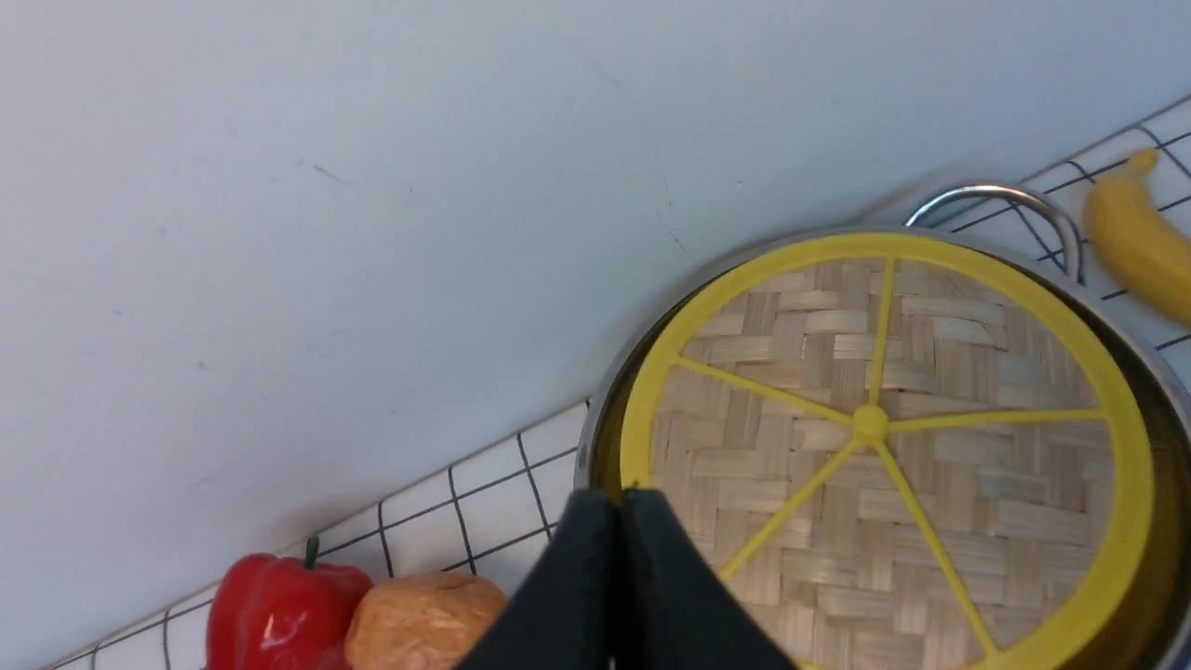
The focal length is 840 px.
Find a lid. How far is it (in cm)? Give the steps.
Position in the image: (882, 435)
Edge pixels: (621, 448), (1148, 453)
Size in the image = √((1148 − 621)² + (453 − 448)²) = 527 px
Real size ≈ 21.1 cm
Distance = focal length × real size / size in the image = 840 × 21.1 / 527 = 33.6 cm
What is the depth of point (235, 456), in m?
0.42
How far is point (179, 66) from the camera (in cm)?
26.8
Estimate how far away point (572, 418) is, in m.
0.50
